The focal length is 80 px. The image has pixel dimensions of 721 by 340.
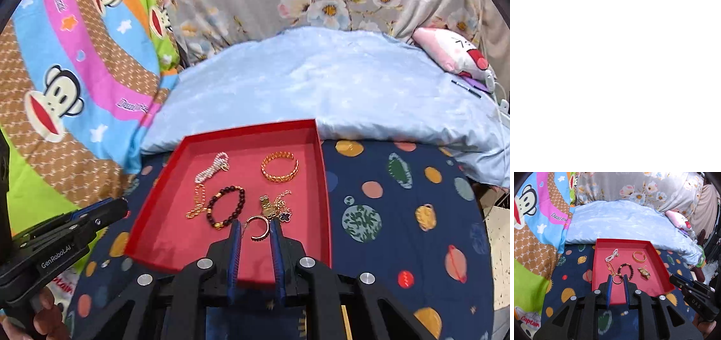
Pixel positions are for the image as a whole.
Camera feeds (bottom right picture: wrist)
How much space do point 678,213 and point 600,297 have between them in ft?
4.298

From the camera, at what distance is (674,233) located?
0.563 metres

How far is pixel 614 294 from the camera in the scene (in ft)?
0.693

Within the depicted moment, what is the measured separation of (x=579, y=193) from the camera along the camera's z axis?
66.0 centimetres

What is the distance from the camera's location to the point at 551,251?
0.745 feet

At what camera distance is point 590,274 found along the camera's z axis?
24.6 centimetres

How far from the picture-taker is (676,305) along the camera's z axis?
187 mm

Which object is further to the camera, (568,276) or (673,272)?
(673,272)

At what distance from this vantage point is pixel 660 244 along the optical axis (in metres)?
0.373

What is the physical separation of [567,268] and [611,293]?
0.589 feet

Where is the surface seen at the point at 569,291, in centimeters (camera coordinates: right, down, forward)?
(-14.5, 10.9, 19.1)

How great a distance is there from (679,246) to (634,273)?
1.311ft

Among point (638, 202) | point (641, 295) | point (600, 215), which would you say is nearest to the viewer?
point (641, 295)

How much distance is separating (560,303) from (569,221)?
423mm

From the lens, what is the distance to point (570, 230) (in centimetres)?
33.8

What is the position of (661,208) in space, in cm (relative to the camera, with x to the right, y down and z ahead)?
(63.4, -68.6, 86.3)

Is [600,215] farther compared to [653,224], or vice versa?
[653,224]

